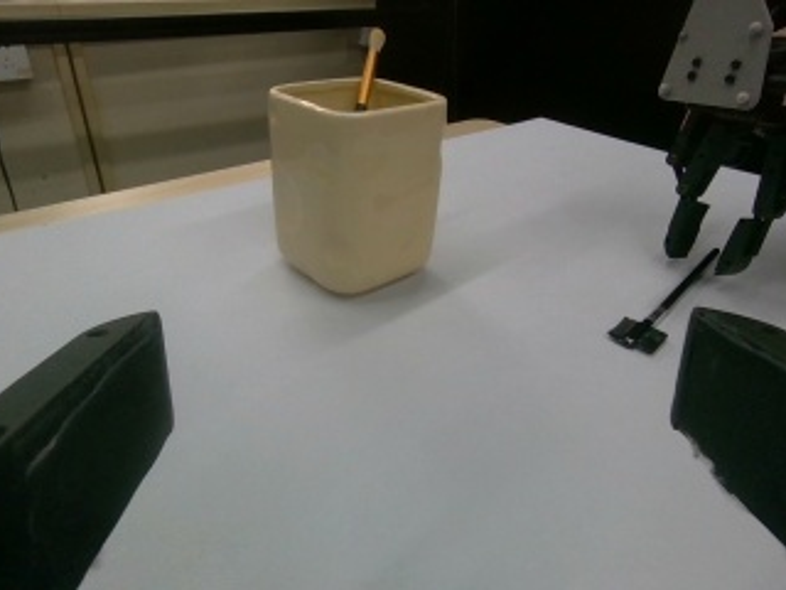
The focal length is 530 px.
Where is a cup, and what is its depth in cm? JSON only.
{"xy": [357, 185], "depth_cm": 27.4}
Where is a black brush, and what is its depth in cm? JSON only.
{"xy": [666, 301], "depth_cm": 32.3}
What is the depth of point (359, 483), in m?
0.206
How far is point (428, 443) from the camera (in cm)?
22.4
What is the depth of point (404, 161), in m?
0.283
